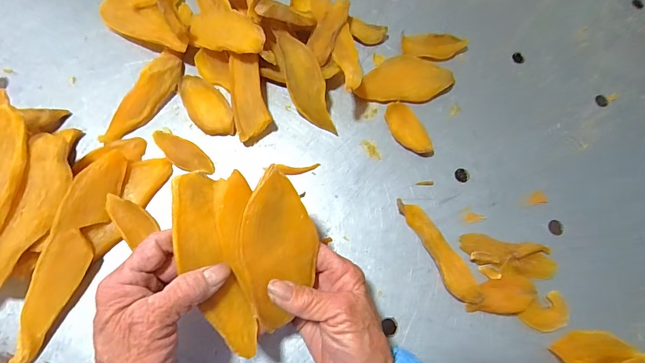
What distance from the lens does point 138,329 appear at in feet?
0.73

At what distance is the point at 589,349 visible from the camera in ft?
1.07

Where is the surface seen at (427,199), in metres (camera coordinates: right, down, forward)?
(0.107, 0.018, 0.376)

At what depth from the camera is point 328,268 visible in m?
0.29

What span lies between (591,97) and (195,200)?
44.2 cm

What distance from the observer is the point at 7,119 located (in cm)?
31.7

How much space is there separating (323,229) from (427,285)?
11.2 centimetres

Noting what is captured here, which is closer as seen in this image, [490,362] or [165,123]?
[490,362]

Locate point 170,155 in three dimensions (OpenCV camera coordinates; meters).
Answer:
(-0.153, -0.026, 0.370)

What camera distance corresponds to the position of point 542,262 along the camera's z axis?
1.158ft

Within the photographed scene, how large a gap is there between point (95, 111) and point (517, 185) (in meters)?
0.46

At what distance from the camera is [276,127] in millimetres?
394

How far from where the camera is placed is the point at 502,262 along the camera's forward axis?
13.82 inches

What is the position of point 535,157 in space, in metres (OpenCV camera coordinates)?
(0.228, -0.026, 0.394)

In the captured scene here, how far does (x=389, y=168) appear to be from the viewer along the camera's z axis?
1.256 ft

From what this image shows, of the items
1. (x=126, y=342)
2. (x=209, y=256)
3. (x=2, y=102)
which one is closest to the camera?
(x=126, y=342)

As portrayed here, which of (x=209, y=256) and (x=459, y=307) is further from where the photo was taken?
(x=459, y=307)

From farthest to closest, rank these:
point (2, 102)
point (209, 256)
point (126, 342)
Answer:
point (2, 102) → point (209, 256) → point (126, 342)

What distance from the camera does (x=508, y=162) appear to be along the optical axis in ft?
1.29

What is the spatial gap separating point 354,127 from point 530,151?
191 mm

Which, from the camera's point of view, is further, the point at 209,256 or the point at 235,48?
the point at 235,48

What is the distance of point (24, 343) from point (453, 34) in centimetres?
52.7

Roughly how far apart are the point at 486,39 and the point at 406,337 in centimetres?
34.9
